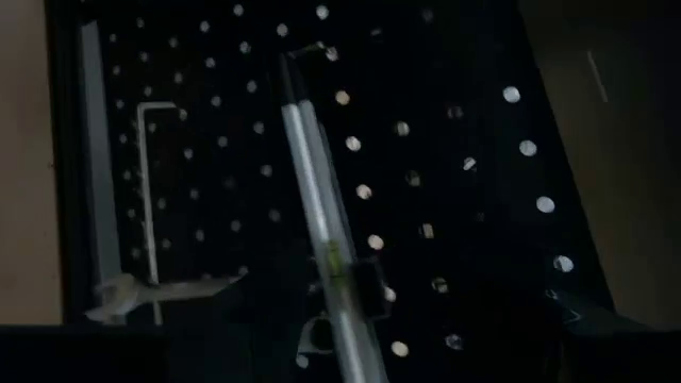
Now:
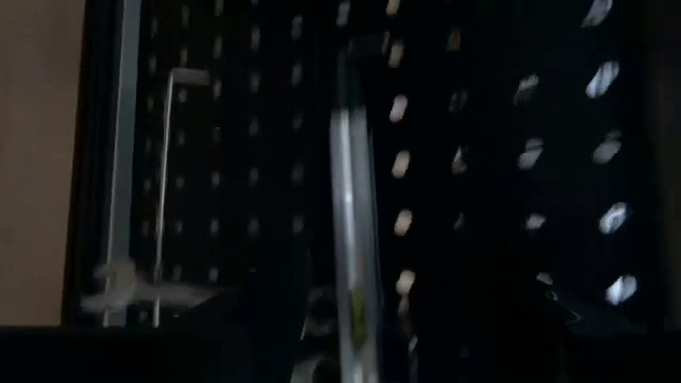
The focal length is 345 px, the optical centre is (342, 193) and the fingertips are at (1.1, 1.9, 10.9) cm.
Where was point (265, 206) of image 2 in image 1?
[244, 208]
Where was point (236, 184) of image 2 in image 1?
[214, 194]
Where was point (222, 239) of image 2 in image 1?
[209, 244]
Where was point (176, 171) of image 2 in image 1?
[157, 195]
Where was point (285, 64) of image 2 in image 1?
[241, 84]
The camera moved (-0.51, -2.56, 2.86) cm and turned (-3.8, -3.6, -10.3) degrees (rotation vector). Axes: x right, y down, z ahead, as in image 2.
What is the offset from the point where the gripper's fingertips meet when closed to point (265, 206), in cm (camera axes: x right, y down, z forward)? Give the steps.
Match in image 1: (244, 208)
Lens distortion: small
With the camera's turn undone = (244, 208) rotated by (3.8, 3.6, 10.3) degrees = (268, 170)
Shift in y = 170 − 206 = -36 px
Pixels from centre = 170 − 193 = -23 px
Depth = (focal length × move down − pixels from centre × move ahead) / shift = (345 × (-2.56) − (-23) × 2.86) / (-36) = (-883.2 − (-65.78)) / (-36) = -817.42 / (-36) = 22.7 cm
Right of the camera = (x − centre x) × depth / focal length = (265 − 342) × 22.7 / 345 = -5.1 cm
Down from the camera = (y − centre y) × depth / focal length = (206 − 193) × 22.7 / 345 = 0.9 cm
From the fingertips = (right, down, depth) − fingertips = (-5.1, 0.9, 22.7) − (1.1, 1.9, 10.9) = (-6.2, -1.0, 11.8) cm
Between the fingers? no
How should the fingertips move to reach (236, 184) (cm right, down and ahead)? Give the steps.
Match in image 1: (214, 194)
Lens distortion: small
With the camera's turn undone = (214, 194) rotated by (3.8, 3.6, 10.3) degrees = (241, 151)
Shift in y = 151 − 184 = -33 px
Pixels from centre = 151 − 193 = -42 px
Depth = (focal length × move down − pixels from centre × move ahead) / shift = (345 × (-2.56) − (-42) × 2.86) / (-33) = (-883.2 − (-120.12)) / (-33) = -763.08 / (-33) = 23.1 cm
Right of the camera = (x − centre x) × depth / focal length = (236 − 342) × 23.1 / 345 = -7.1 cm
Down from the camera = (y − centre y) × depth / focal length = (184 − 193) × 23.1 / 345 = -0.6 cm
From the fingertips = (right, down, depth) − fingertips = (-7.1, -0.6, 23.1) − (1.1, 1.9, 10.9) = (-8.2, -2.5, 12.2) cm
Between the fingers? no
